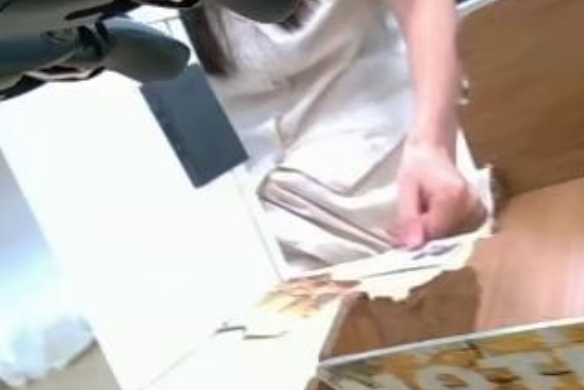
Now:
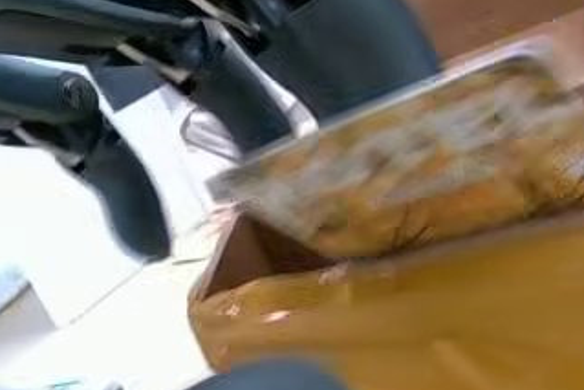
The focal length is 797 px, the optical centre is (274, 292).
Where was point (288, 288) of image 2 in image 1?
out of view
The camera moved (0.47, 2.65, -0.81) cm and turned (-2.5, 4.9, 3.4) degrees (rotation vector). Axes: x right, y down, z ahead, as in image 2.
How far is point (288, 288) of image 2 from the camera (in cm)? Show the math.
In image 1: out of view, so can't triangulate
Estimated depth: about 14.0 cm
